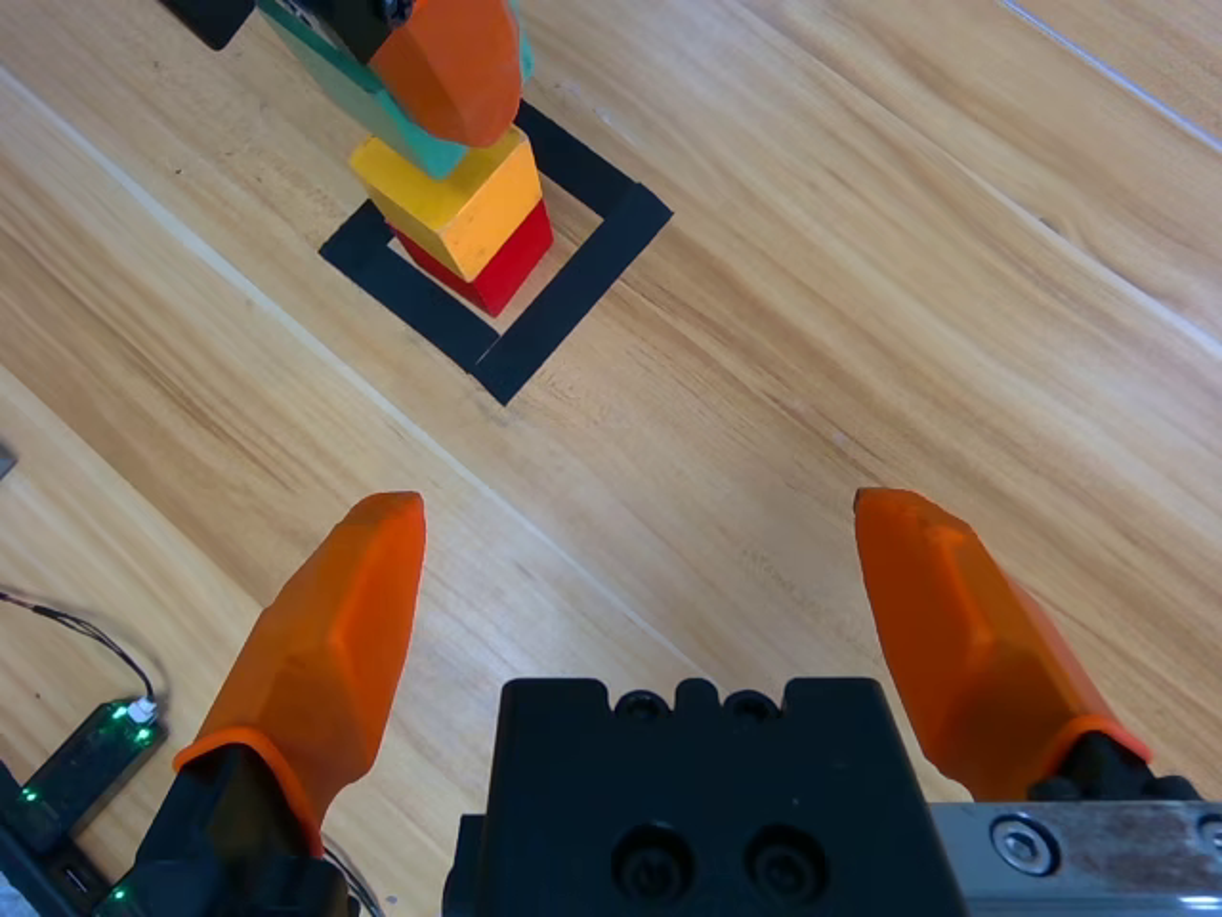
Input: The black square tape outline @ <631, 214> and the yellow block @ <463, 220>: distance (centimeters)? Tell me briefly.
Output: About 9.7cm, straight-line.
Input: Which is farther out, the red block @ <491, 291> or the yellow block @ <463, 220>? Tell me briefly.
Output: The red block, by depth.
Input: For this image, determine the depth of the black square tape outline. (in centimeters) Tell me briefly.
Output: 29.8cm, roughly.
